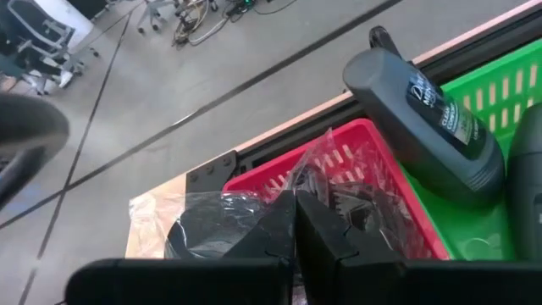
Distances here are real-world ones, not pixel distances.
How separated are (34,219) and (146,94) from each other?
1530mm

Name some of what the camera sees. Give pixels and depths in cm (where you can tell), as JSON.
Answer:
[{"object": "wrapped dark puck", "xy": [203, 229]}, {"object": "red basket", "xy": [364, 161], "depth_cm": 17.9}, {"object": "green basket", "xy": [508, 85], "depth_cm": 15.2}]

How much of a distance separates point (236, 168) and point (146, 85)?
2.945 metres

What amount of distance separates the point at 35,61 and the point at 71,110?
40.52 inches

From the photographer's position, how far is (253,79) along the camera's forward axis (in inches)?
76.01

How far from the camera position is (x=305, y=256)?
85mm

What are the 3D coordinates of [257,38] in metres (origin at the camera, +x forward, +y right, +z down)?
(2.200, -0.119, -0.937)

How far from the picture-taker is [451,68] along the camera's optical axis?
205mm

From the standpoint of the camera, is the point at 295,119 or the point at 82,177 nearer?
the point at 295,119

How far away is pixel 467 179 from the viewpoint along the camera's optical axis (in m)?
0.130

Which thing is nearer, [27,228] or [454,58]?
[454,58]

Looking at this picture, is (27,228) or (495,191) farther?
(27,228)

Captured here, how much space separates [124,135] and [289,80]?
164.3 centimetres

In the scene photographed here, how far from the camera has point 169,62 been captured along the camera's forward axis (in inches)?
111.48

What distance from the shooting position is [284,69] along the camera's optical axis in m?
1.823

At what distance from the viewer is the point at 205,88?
2.194 meters

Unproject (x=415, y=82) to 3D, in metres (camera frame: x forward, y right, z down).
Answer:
(0.121, 0.064, -0.032)

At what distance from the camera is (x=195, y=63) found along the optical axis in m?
2.519
